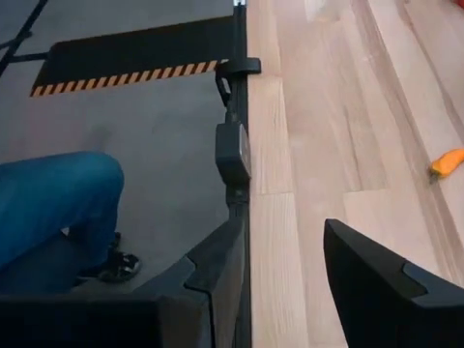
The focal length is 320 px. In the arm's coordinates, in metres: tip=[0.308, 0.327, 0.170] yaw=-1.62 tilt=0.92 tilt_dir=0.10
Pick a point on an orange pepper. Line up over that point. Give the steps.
Orange pepper: pixel (444, 165)
Spot straight below the gripper: (312, 308)
Error right in the image ≈ 0.136 m
Error up in the image ≈ 0.123 m
Image right, in the arm's axes = (cos(yaw), sin(yaw)) = (cos(-1.62), sin(-1.62)) = (-0.049, -0.999)
Image up, in the arm's axes = (-sin(yaw), cos(yaw)) = (0.999, -0.049)
Move = error right × image right + error up × image up = 0.136 × (-0.049, -0.999) + 0.123 × (0.999, -0.049) = (0.116, -0.142) m
Target = tip + move = (0.308, 0.327) + (0.116, -0.142) = (0.424, 0.185) m
Distance to move = √(0.116² + (-0.142)²) = 0.183 m
Lined up before moving (within 0.02 m)? 0.183 ≥ 0.02, so no
